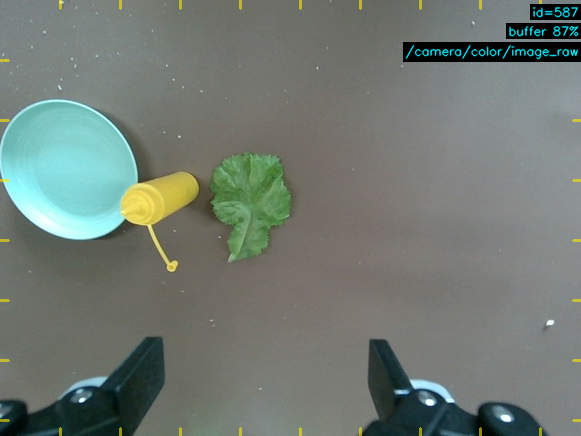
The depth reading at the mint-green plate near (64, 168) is 51.6 centimeters.
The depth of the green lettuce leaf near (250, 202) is 51.4 centimeters.
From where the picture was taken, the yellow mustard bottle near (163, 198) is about 39.3 centimeters away.
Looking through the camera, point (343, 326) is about 57.1 centimeters away.
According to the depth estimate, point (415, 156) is 50.0 centimeters from the camera.
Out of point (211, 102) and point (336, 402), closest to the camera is point (211, 102).
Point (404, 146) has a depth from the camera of 49.7 centimeters.
